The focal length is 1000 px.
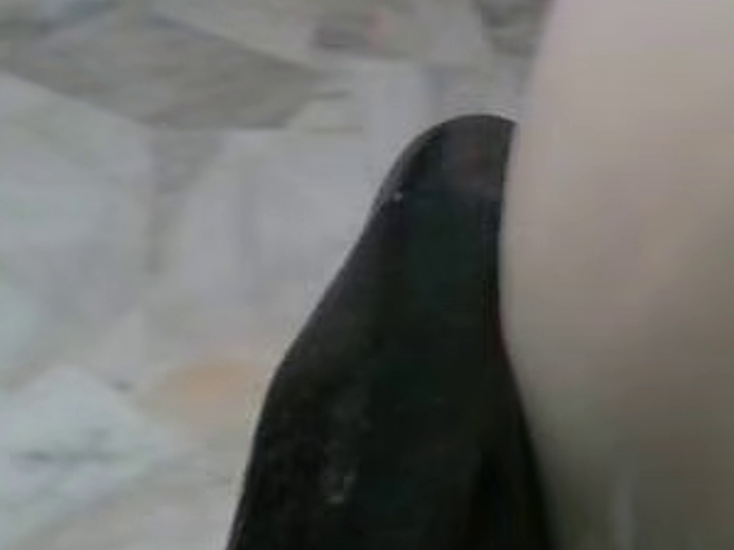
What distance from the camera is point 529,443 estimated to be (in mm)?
62

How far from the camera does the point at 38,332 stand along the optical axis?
1120mm

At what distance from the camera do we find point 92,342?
44.05 inches

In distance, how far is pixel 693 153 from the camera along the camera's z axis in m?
0.068

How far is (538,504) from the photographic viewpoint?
65mm

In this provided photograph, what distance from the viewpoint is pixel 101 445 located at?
1.019 meters
